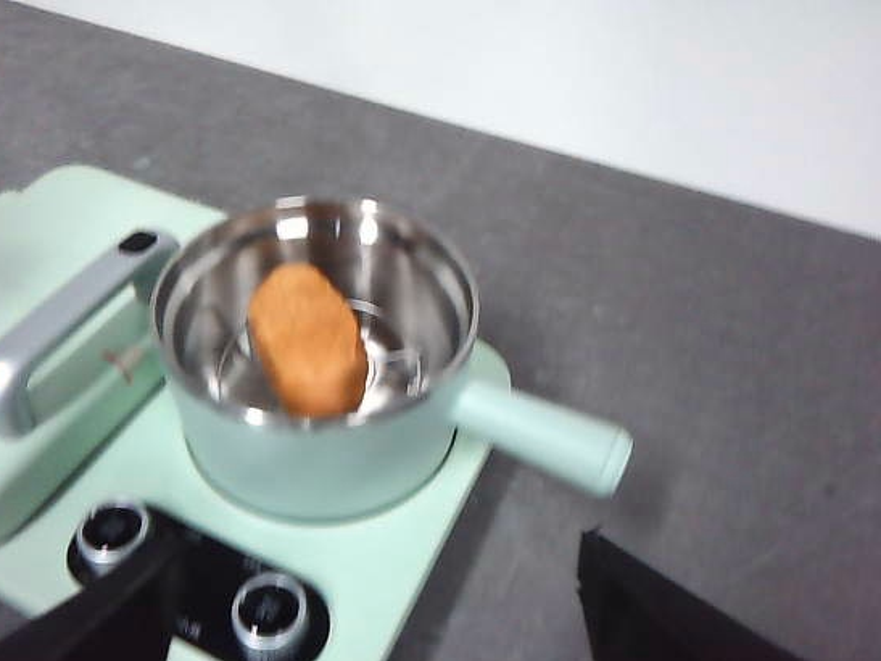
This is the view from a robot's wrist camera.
The distance from the camera to the small steamer at (x=318, y=421) is 30.7 cm.
Relative to the camera, the orange-brown potato at (x=308, y=339) sits at a depth of 33.8 cm.
